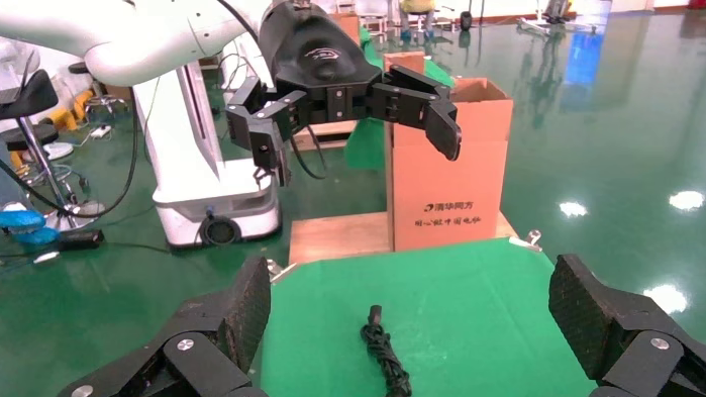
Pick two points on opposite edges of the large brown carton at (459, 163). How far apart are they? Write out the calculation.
Real size: about 39.7 cm
Endpoints: (389, 165), (505, 162)
Size in pixels = sqrt((505 - 389)^2 + (165 - 162)^2) = 116 px
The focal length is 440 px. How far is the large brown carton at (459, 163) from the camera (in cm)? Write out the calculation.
Distance from the camera = focal length * real size / size in pixels = 440 * 39.7 / 116 = 150.6 cm
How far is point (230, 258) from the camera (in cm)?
219.1
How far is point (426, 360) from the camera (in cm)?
72.4
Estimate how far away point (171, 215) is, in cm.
211.1
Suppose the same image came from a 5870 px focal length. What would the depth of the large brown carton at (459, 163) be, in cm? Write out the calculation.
Distance from the camera = focal length * real size / size in pixels = 5870 * 39.7 / 116 = 2009.0 cm
